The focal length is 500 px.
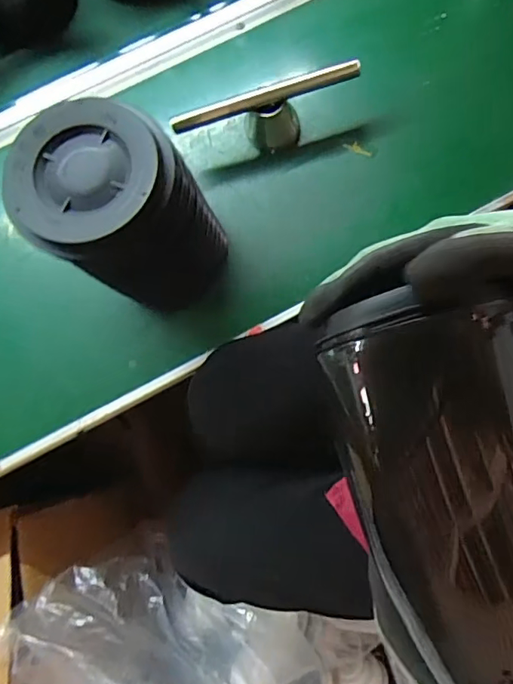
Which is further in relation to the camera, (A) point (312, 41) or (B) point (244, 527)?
(A) point (312, 41)

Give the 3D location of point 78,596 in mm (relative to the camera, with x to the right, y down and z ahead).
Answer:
(-191, 276, 621)

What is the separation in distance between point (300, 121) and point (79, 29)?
0.310 meters

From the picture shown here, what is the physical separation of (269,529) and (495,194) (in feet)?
1.353

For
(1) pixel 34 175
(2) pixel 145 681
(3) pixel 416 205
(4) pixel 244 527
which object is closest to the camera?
(1) pixel 34 175

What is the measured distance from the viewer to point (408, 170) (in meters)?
0.520

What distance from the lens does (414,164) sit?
1.705 ft

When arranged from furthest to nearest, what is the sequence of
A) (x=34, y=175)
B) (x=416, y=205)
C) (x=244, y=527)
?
(x=416, y=205) → (x=244, y=527) → (x=34, y=175)

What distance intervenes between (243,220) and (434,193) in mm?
215

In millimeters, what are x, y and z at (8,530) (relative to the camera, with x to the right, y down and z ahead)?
(-275, 206, 637)

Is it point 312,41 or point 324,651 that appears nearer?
point 312,41

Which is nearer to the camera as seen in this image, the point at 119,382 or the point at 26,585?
the point at 119,382

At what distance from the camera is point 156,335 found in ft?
1.794

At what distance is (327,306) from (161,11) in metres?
0.545

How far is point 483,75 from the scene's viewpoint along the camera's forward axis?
1.758 feet

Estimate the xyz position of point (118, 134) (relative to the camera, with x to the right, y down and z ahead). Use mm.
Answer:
(-97, -153, 358)

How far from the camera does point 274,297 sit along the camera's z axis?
1.749ft

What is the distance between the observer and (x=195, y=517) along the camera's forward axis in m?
0.482

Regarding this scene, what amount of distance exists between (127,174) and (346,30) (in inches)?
14.78

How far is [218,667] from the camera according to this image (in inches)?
23.76

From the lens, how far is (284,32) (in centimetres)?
55.9

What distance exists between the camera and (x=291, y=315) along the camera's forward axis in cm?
52.0

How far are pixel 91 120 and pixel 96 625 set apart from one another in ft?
1.650
